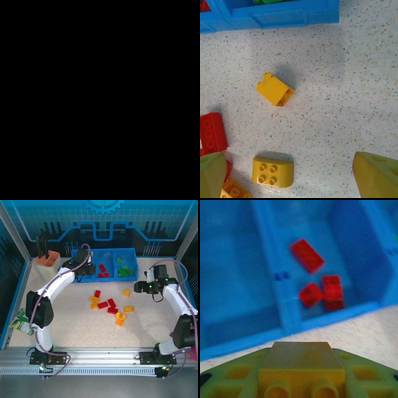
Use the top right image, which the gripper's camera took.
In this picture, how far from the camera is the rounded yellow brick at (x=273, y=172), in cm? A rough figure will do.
Depth: 22 centimeters.
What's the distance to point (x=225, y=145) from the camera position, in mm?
255 millimeters, roughly.
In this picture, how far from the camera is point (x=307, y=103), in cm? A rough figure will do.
Around 24 centimeters.
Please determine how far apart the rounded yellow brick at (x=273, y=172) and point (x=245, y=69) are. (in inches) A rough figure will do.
Approximately 7 inches.
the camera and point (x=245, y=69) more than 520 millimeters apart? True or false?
False.
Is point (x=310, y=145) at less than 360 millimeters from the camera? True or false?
True.
